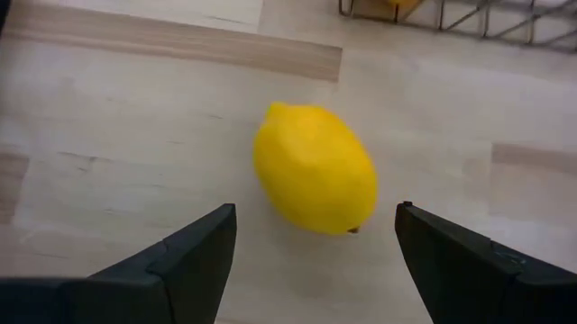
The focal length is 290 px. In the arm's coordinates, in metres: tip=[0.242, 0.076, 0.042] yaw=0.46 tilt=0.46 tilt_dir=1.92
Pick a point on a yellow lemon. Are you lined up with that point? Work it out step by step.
Yellow lemon: pixel (314, 169)
Spot straight below the gripper: (313, 213)
Gap right in the image ≈ 0.000 m
Gap up in the image ≈ 0.018 m
Image right, in the arm's axes = (cos(yaw), sin(yaw)) = (cos(0.46), sin(0.46)) = (0.896, 0.444)
Image up, in the arm's axes = (-sin(yaw), cos(yaw)) = (-0.444, 0.896)
Move = gap right * image right + gap up * image up = 0.000 * (0.896, 0.444) + 0.018 * (-0.444, 0.896) = (-0.008, 0.016) m
Target = tip + move = (0.242, 0.076) + (-0.008, 0.016) = (0.234, 0.092) m
Length of the move = sqrt((-0.008)^2 + 0.016^2) = 0.018 m
Lined up (within 0.02 m)? 0.018 < 0.02, so yes
